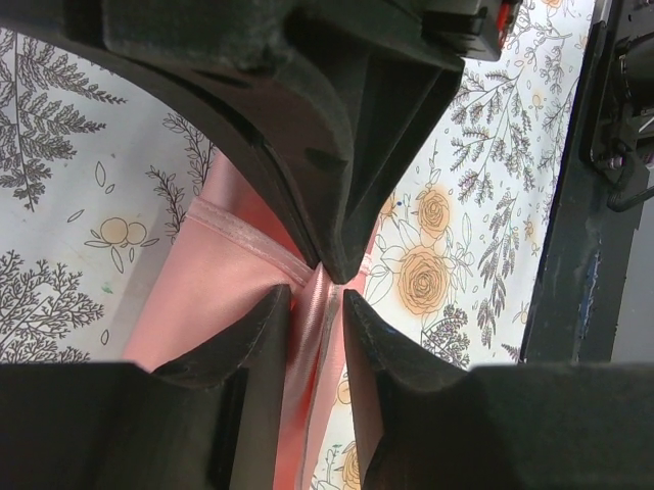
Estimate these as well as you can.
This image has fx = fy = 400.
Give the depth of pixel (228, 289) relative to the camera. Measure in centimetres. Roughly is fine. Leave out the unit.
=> 14
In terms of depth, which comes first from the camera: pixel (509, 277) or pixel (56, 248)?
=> pixel (56, 248)
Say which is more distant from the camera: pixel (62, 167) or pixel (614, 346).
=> pixel (614, 346)
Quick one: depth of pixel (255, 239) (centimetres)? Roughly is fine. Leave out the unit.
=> 14
